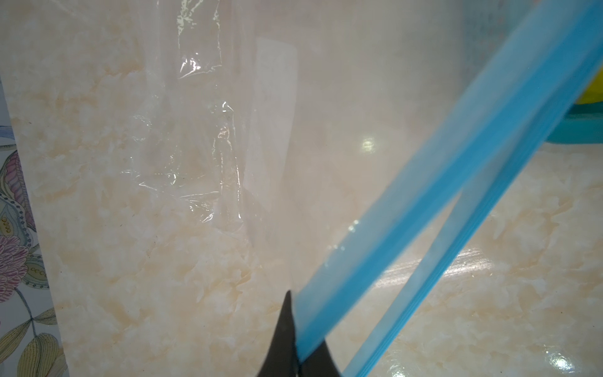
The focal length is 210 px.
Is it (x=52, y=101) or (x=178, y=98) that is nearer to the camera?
(x=178, y=98)

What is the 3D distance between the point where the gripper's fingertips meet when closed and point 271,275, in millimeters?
166

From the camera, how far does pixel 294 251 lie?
245 mm

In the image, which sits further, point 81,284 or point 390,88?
point 81,284

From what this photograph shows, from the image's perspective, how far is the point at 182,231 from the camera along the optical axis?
261mm

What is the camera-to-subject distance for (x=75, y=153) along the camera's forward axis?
275mm

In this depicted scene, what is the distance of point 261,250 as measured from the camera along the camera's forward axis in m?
0.250

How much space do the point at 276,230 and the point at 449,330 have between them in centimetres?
21.5

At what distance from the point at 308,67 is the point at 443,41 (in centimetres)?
13.8

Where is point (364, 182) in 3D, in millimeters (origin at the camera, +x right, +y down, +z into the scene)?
(72, -2, 231)

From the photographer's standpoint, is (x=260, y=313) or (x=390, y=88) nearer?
(x=390, y=88)

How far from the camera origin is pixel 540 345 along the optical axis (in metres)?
0.220

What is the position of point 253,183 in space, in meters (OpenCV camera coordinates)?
(-0.053, 0.000, 0.246)

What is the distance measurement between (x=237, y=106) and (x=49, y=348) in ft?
1.353

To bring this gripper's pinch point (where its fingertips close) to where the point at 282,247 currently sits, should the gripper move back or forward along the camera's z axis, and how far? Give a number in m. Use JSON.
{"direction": "forward", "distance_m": 0.151}

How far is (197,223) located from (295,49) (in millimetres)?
220

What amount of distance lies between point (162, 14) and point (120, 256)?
286 mm

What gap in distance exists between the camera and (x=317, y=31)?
22.8 cm

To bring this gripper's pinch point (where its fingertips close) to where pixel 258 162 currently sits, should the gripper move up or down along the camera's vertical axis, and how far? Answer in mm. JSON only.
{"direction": "up", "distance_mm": 73}

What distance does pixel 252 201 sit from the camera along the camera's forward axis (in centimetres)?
24.8

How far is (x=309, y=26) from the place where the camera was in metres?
0.229

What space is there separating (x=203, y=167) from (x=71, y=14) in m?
0.250

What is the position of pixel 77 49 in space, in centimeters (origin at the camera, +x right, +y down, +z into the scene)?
(-27.9, -15.9, 26.7)

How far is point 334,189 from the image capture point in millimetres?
235

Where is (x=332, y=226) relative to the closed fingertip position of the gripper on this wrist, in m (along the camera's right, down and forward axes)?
(0.038, -0.005, 0.143)
